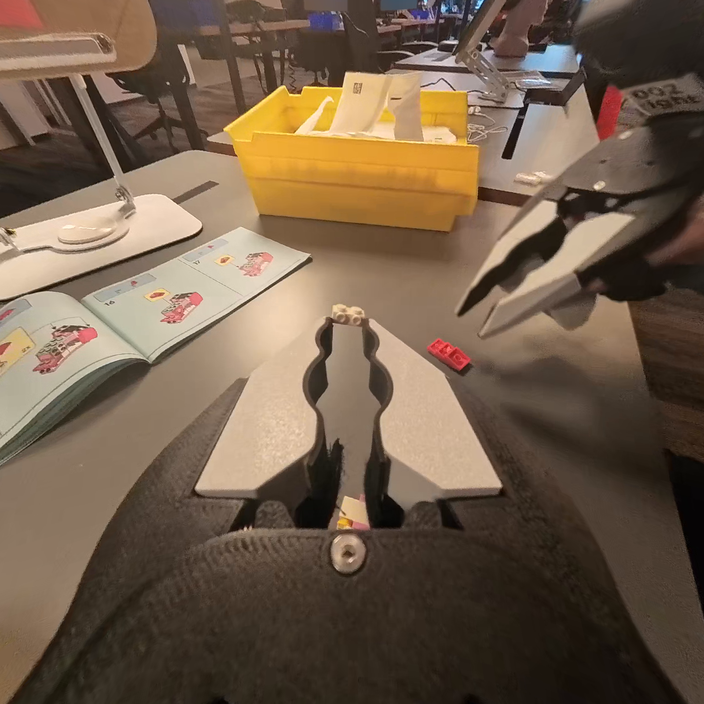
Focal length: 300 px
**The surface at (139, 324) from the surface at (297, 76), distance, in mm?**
4971 mm

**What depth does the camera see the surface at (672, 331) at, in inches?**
48.6 in

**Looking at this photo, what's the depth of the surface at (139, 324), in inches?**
10.4 in

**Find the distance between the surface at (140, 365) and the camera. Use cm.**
23.9 cm

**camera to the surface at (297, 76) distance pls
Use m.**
3.767 m

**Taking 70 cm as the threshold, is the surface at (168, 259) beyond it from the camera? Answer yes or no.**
no

